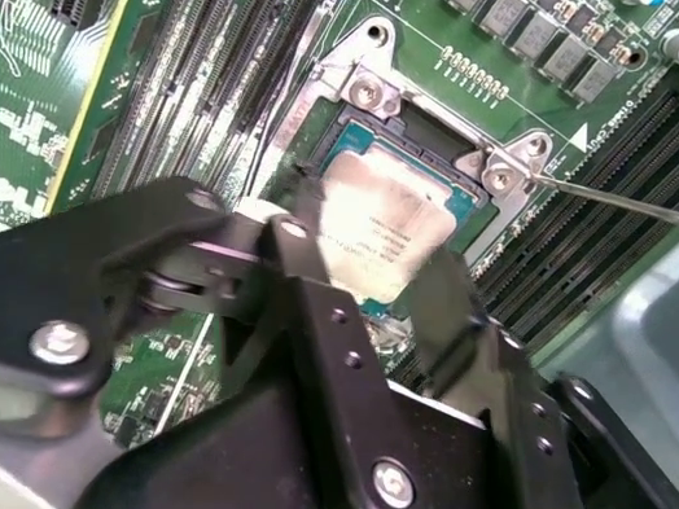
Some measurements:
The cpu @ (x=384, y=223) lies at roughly 0.155 m from the camera.
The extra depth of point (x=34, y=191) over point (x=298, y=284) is 0.066 m.
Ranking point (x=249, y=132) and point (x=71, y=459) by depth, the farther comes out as point (x=249, y=132).
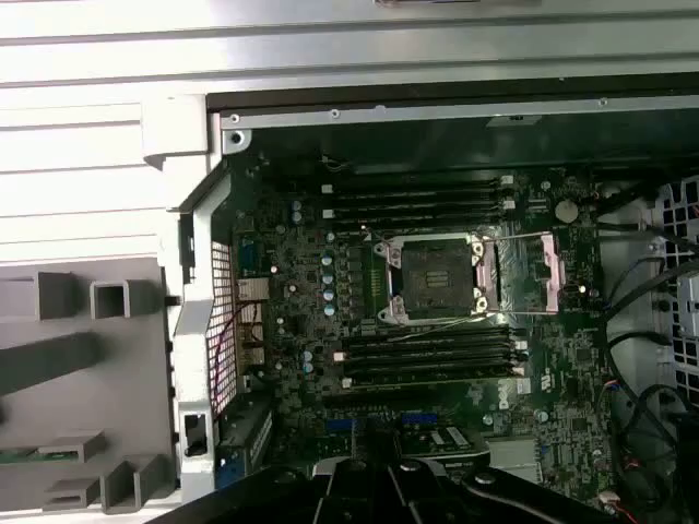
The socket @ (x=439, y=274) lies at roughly 0.363 m from the camera.
